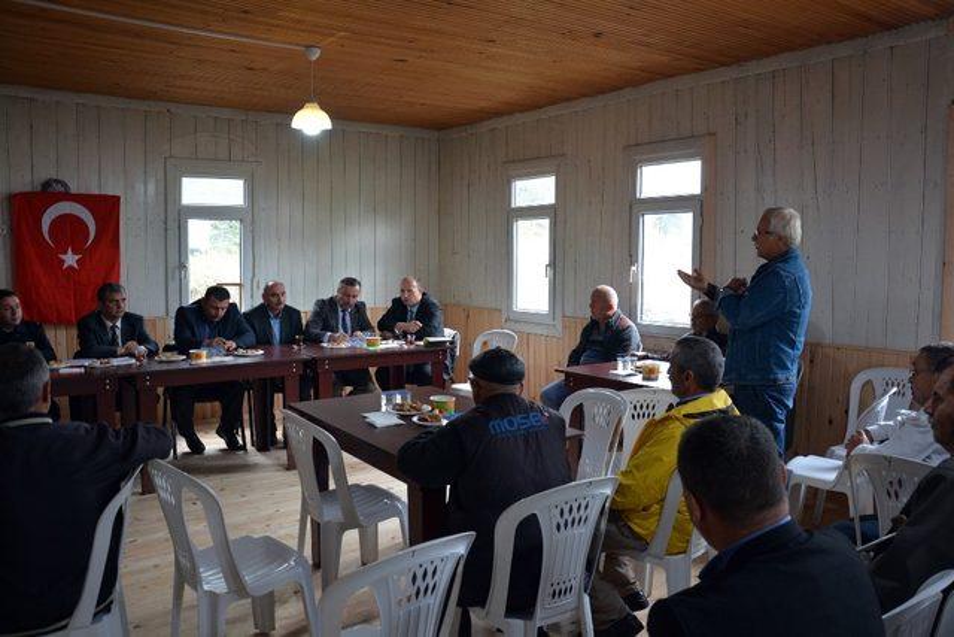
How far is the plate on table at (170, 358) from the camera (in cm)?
501.6
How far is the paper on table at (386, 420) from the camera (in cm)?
327.9
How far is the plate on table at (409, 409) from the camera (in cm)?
342.8
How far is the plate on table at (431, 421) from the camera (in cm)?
322.9
